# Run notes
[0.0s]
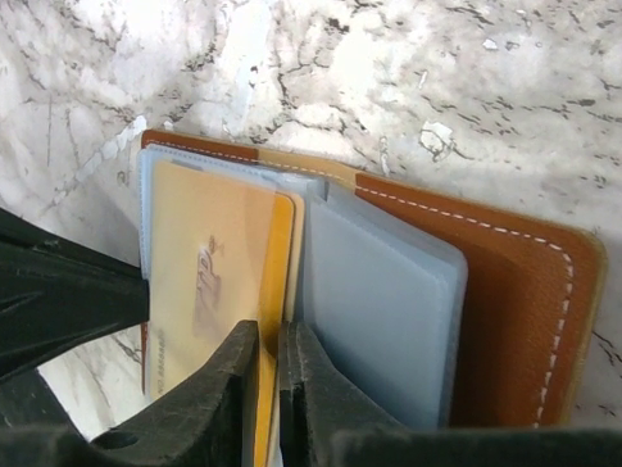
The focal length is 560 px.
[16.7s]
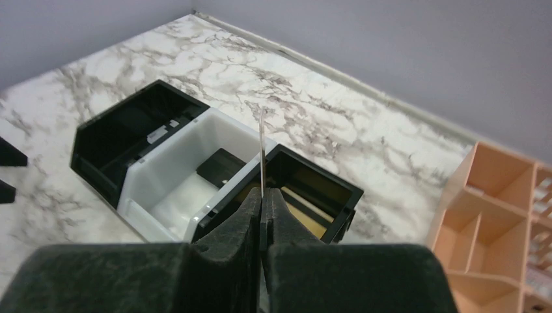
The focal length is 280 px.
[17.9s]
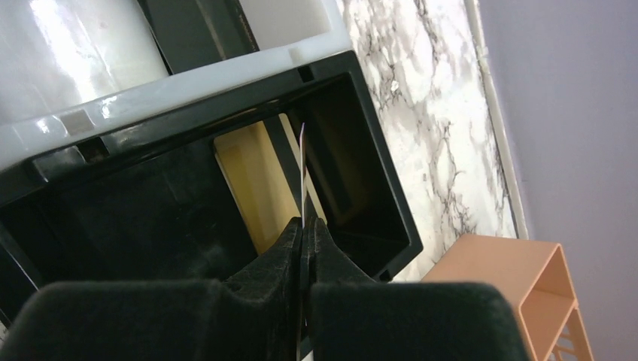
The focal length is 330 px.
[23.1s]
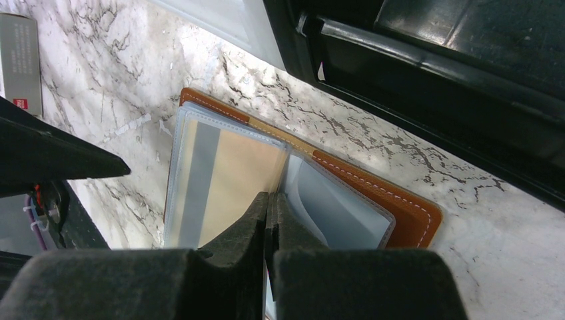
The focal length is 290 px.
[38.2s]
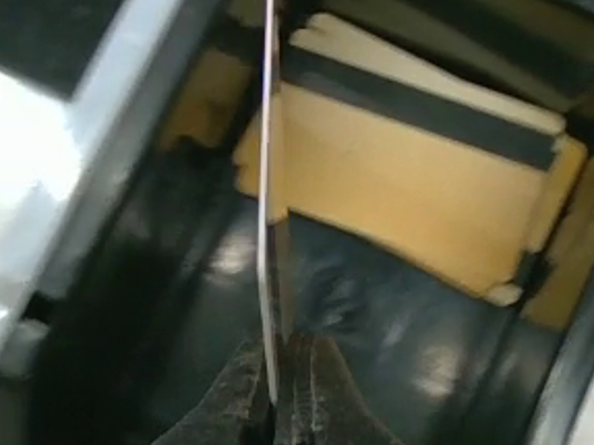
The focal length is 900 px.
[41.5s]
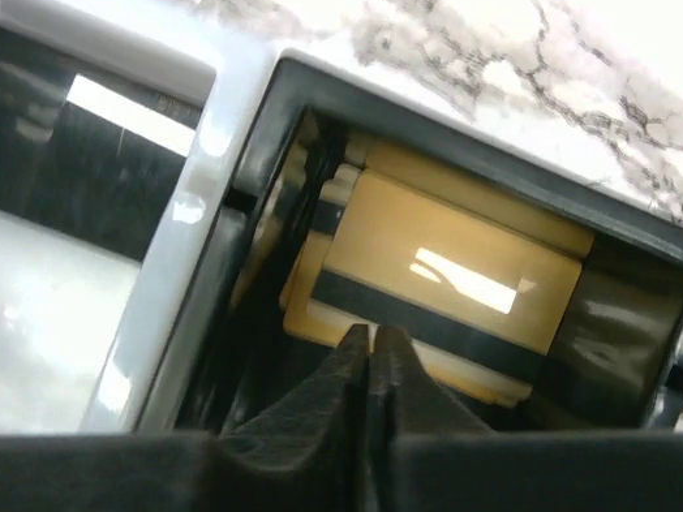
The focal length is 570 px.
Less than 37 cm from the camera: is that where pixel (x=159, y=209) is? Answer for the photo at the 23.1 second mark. yes
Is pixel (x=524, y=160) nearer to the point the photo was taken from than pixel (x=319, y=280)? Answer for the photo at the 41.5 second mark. yes
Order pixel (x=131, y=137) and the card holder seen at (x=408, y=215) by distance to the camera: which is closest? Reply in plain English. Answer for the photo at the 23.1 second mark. The card holder seen at (x=408, y=215) is nearer.
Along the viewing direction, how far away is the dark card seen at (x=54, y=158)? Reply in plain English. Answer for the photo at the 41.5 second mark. Estimated at 19.9 cm.
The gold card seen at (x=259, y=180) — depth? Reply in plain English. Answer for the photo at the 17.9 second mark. 21.2 cm, roughly.
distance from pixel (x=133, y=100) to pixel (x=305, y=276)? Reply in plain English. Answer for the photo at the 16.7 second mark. ~46.1 cm
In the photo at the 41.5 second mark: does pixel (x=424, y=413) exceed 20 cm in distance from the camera no
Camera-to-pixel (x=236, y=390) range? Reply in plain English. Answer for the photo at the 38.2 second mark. Somewhere near 11.4 cm.
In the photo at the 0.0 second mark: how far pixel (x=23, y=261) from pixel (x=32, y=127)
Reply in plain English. Roughly 12.5 cm in a straight line.
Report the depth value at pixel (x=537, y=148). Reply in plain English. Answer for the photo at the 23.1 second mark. Pixel (x=537, y=148) sits about 6.2 cm away.
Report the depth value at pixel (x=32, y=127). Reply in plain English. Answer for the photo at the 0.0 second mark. Approximately 26.5 cm.
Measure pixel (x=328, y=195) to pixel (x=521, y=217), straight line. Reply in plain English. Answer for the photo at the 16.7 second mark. It's about 19.7 cm.
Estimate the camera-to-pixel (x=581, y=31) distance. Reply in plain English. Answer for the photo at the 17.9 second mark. The depth is 32.2 cm.
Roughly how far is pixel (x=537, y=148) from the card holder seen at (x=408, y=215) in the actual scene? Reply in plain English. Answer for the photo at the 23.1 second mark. That's roughly 5.9 cm.
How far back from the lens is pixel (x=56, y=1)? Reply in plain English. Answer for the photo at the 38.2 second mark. The camera is 28.3 cm from pixel (x=56, y=1).
